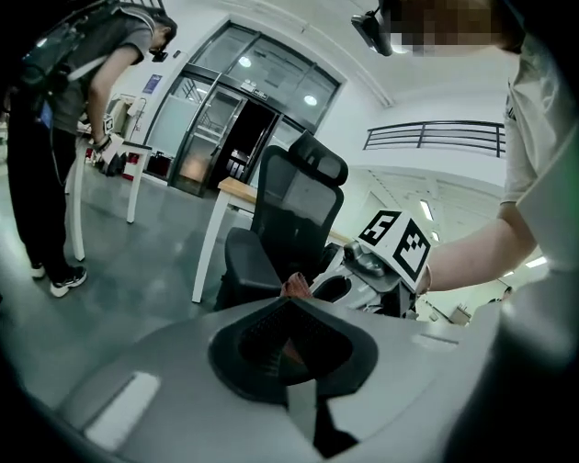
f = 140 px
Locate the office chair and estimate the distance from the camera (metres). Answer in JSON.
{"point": [292, 213], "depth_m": 0.62}
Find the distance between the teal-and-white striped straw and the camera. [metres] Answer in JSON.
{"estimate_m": null}
